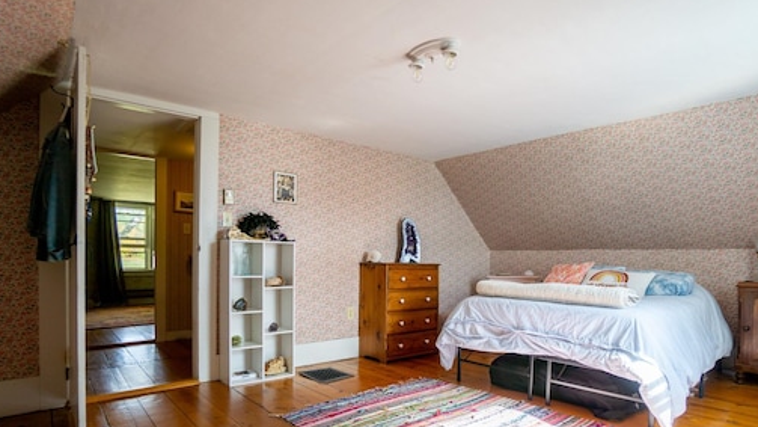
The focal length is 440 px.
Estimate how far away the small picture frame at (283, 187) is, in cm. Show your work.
Edge pixels: (285, 172), (285, 203)
Physical size ≈ 27.8 cm
Size in pixels = 203 - 172 = 31 px
Distance from the camera = focal length × physical size / size in pixels = 440 × 27.8 / 31 = 394.6 cm
